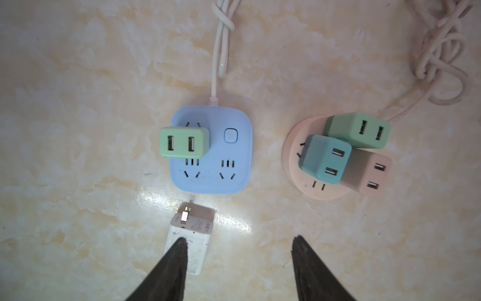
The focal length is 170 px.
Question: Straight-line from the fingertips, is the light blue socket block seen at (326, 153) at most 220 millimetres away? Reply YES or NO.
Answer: YES.

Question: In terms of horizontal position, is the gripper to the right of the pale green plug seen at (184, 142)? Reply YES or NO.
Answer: YES.

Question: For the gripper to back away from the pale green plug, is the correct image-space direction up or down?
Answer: Down.

